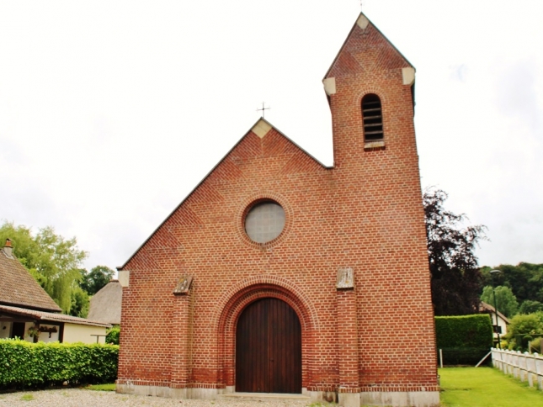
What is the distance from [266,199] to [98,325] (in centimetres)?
1872

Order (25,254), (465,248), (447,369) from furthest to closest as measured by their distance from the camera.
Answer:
(25,254) > (465,248) > (447,369)

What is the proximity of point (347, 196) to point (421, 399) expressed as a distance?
5655 mm

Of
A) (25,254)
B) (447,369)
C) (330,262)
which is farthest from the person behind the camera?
(25,254)

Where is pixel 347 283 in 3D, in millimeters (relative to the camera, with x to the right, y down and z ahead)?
(2010, 2134, 12245)

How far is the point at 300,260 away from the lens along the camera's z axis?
43.4ft

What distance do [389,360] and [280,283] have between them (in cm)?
351

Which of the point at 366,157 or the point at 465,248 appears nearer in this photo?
the point at 366,157

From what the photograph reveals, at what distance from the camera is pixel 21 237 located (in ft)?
122

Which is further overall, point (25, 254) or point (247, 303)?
point (25, 254)

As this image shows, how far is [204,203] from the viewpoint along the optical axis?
1460 centimetres

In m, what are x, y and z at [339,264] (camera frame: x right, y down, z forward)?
(1.91, 1.71, 12.93)

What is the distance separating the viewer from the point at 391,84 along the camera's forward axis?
1423 cm

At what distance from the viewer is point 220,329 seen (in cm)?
1338

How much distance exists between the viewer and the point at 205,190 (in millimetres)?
14715

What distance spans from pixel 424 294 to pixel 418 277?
0.46 m

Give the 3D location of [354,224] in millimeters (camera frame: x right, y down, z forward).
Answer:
(2374, 588, 13154)

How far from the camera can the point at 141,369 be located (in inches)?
537

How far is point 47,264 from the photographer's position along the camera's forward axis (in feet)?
122

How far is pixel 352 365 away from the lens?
1169cm

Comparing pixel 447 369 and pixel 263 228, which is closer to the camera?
pixel 263 228

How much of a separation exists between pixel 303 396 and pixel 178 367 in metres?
3.61

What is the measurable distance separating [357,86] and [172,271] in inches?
322
